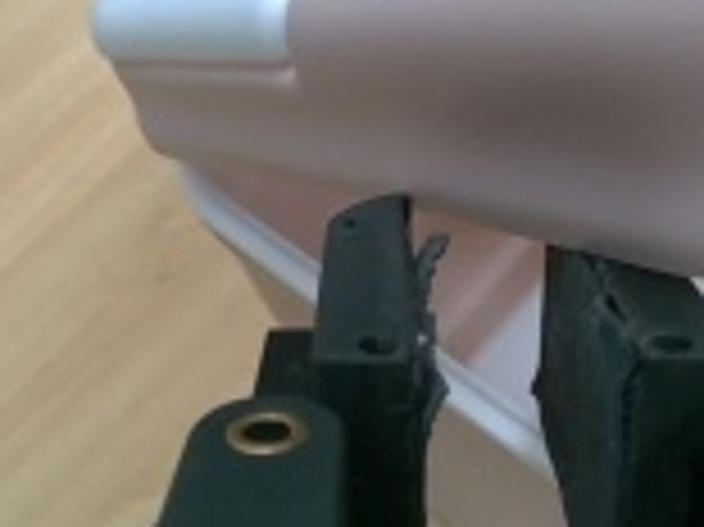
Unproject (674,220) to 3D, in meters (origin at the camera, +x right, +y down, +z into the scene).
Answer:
(0.028, -0.004, 0.086)

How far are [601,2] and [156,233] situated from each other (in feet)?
0.923

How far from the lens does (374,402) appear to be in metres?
0.078

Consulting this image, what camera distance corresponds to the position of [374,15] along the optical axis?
0.335ft

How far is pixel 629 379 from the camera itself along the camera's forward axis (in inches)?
3.10

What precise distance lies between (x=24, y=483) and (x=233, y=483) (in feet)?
0.853

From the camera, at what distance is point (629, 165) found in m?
0.085

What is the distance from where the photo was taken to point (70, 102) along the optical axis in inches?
15.28

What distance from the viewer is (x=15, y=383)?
1.063ft

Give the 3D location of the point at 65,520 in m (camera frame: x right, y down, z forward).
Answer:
(-0.084, 0.075, 0.295)

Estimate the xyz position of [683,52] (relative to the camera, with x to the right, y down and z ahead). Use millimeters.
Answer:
(26, -16, 75)

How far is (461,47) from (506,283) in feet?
0.692

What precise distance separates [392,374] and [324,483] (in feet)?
0.046

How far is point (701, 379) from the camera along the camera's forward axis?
0.076m

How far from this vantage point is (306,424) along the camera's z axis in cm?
7.2

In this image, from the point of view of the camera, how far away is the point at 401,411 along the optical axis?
7.8 centimetres
